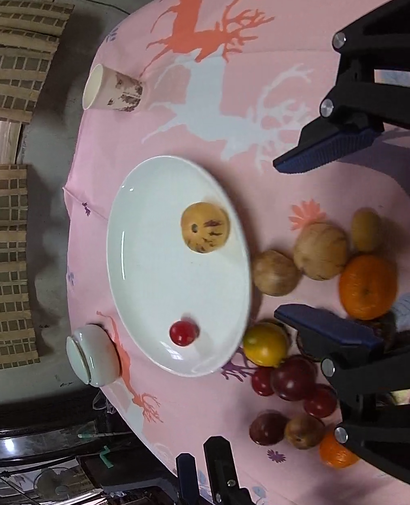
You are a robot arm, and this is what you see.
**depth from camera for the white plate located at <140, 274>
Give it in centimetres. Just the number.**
35

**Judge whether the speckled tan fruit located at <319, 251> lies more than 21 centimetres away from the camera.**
No.

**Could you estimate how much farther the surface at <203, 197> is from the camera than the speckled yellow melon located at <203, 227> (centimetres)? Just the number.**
4

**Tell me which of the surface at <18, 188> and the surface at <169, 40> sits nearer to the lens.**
surface at <169, 40>

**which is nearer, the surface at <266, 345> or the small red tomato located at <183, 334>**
surface at <266, 345>

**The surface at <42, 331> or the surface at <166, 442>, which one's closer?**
surface at <166, 442>

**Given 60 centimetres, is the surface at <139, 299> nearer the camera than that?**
Yes.

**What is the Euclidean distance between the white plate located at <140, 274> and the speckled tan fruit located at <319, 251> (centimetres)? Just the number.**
26

